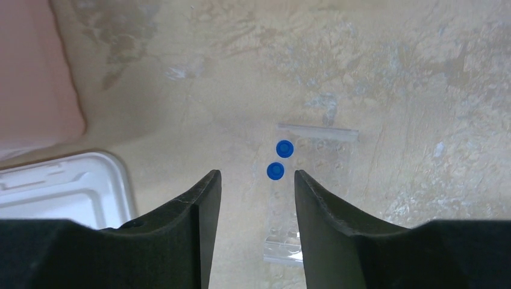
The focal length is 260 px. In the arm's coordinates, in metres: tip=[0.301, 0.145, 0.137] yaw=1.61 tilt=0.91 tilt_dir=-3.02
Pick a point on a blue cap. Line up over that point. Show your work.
Blue cap: pixel (275, 168)
Spot straight below the gripper: (271, 164)
Error right in the picture ≈ 0.004 m
Error up in the picture ≈ -0.004 m
Picture right, in the arm's axes = (cos(yaw), sin(yaw)) = (cos(1.61), sin(1.61)) = (-0.039, 0.999)
Picture up, in the arm's axes = (-sin(yaw), cos(yaw)) = (-0.999, -0.039)
Move = error right × picture right + error up × picture up = 0.004 × (-0.039, 0.999) + (-0.004) × (-0.999, -0.039) = (0.004, 0.004) m
New position = tip + move = (0.301, 0.145) + (0.004, 0.004) = (0.305, 0.149) m
Length of the move = √(0.004² + 0.004²) = 0.006 m
Lined up before the move (within 0.02 m)? 0.006 < 0.02, so yes
